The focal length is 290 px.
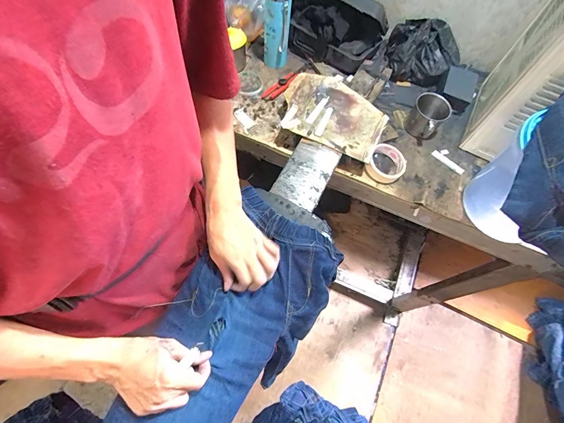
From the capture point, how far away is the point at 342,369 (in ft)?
4.190

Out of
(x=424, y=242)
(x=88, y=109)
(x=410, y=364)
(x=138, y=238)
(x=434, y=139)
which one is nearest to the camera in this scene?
(x=88, y=109)

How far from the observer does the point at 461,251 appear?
133.3 centimetres

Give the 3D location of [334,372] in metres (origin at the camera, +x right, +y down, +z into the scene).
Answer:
(0.233, 0.711, 1.268)

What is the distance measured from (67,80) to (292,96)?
1.864 feet

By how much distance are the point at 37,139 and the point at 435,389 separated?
61.92 inches

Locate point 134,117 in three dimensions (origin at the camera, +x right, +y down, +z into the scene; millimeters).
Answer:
(-125, -79, 246)

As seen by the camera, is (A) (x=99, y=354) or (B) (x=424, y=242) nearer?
(A) (x=99, y=354)

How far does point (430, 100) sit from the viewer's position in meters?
0.725

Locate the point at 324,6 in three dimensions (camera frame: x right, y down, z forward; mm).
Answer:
(108, -515, 738)

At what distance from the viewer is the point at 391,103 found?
80.1 cm

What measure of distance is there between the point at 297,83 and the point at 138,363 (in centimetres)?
65.7

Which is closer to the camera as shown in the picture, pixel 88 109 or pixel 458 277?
pixel 88 109

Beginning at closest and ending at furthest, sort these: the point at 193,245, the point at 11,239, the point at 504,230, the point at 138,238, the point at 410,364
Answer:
1. the point at 11,239
2. the point at 138,238
3. the point at 193,245
4. the point at 504,230
5. the point at 410,364

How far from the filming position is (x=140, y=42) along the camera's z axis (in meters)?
0.226

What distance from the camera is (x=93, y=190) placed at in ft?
0.757

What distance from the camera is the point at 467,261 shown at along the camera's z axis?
1.310 m

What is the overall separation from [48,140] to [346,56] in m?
0.770

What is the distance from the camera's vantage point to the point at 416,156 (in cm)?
72.2

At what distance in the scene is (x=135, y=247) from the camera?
331 mm

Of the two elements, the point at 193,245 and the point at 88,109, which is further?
the point at 193,245

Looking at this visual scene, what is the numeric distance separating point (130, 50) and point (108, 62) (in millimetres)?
21

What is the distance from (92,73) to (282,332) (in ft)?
1.441
